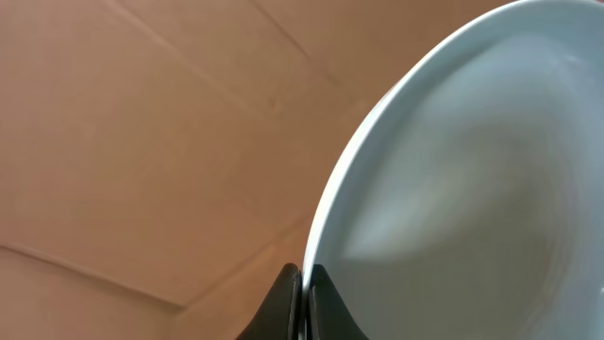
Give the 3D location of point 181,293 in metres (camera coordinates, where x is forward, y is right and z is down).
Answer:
(0.898, -0.359, 0.360)

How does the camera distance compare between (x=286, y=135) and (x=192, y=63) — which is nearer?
(x=192, y=63)

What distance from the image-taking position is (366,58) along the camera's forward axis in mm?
495

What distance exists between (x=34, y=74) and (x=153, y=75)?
186mm

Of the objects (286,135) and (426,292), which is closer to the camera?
(426,292)

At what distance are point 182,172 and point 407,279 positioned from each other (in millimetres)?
583

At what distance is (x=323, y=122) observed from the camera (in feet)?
1.853

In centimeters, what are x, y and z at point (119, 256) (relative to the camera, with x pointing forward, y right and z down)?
(77.8, -47.2, 21.8)

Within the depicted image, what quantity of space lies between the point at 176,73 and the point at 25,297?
74.1cm

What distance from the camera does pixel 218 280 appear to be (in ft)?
2.824

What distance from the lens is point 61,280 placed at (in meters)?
0.814

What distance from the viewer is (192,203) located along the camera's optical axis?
2.216 ft

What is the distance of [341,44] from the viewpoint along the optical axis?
1.575ft

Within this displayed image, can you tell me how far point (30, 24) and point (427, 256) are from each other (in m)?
0.601

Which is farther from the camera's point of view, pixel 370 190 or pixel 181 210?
pixel 181 210

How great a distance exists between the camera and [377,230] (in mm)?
107

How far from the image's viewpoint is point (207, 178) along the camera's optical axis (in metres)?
0.634
